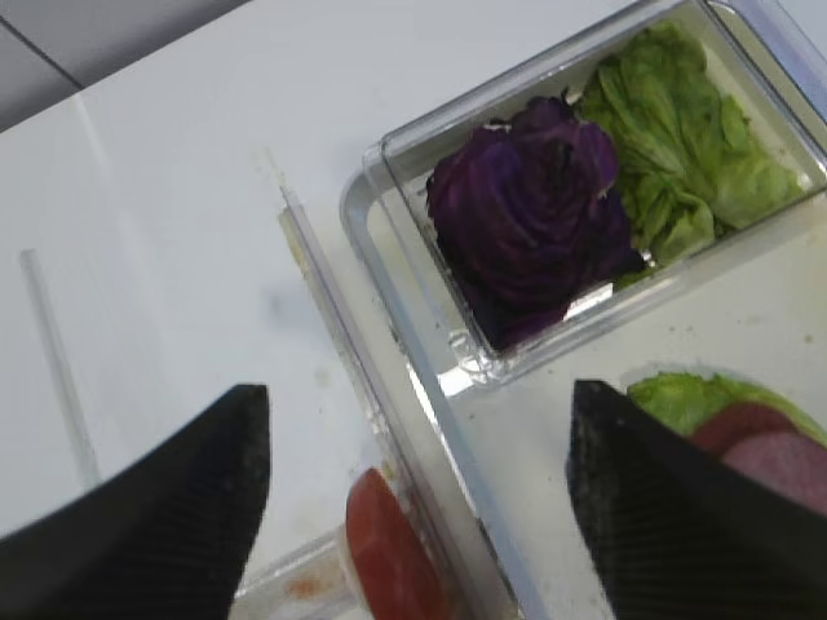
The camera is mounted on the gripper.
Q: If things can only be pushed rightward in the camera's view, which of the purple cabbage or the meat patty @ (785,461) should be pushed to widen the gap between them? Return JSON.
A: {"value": "the meat patty"}
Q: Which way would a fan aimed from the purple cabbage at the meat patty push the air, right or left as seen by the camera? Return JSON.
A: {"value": "right"}
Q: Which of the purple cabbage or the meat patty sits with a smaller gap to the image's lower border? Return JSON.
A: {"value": "the meat patty"}
